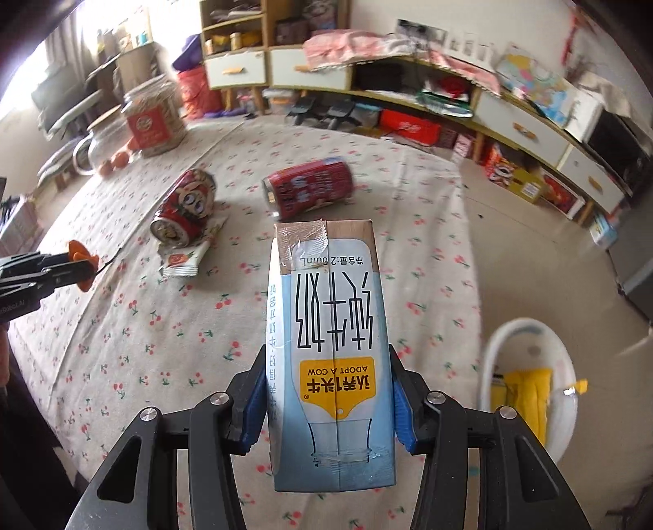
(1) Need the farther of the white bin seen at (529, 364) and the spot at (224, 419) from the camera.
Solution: the white bin seen at (529, 364)
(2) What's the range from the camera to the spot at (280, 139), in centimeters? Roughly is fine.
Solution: 35 cm
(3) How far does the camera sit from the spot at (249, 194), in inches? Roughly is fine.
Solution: 11 in
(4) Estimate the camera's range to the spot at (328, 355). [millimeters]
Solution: 91 mm
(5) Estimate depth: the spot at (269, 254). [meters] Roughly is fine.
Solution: 0.24 m
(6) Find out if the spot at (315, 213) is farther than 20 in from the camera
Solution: no
